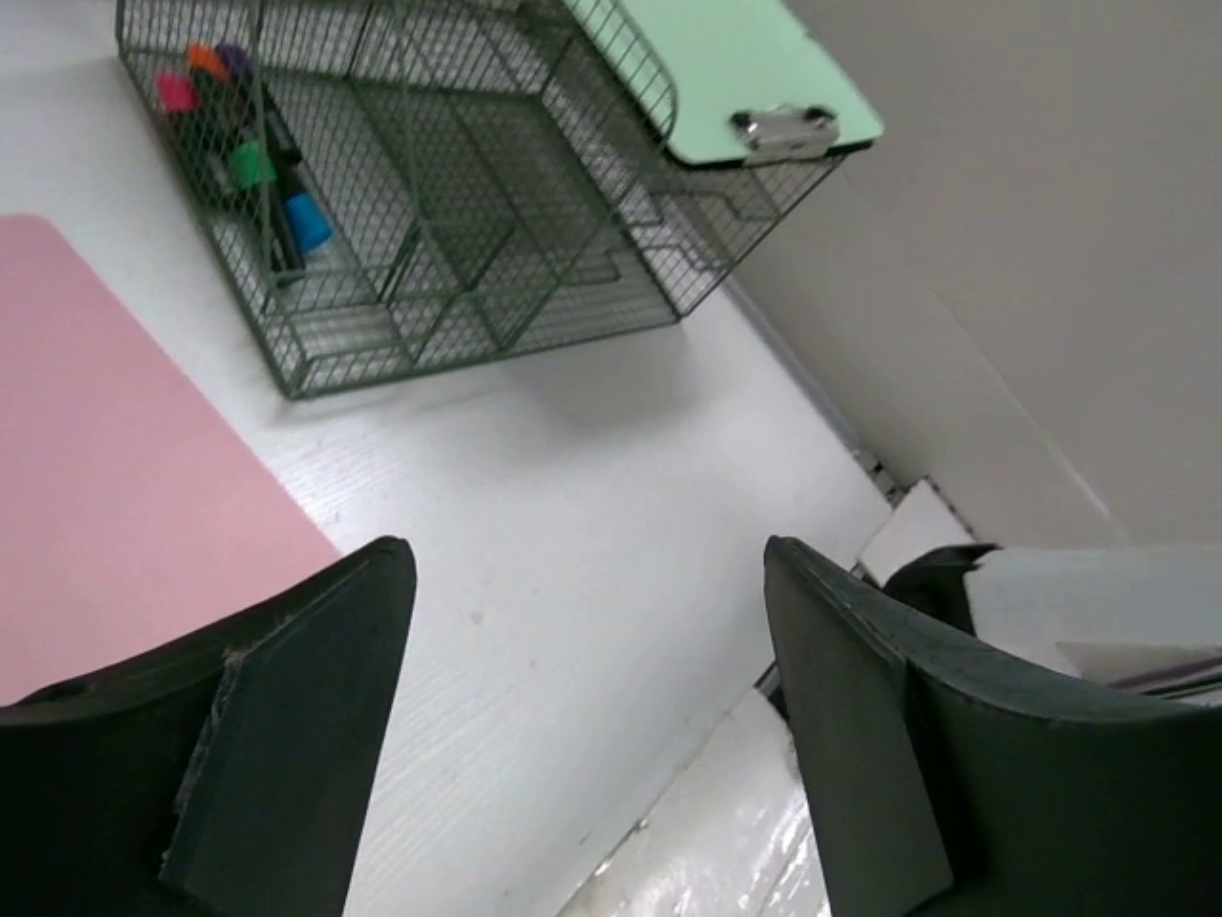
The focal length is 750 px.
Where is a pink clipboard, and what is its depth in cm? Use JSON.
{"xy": [149, 526], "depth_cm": 39.0}
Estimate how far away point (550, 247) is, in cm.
67.5
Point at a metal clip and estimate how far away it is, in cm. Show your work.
Location: (778, 134)
Endpoints: (782, 107), (787, 158)
Size in the image = √((787 - 782)² + (158 - 107)²) = 51 px
Physical size ≈ 3.3 cm
Distance = focal length × physical size / size in the image = 750 × 3.3 / 51 = 48.5 cm
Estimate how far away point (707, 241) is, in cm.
82.4
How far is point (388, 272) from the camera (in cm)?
52.3
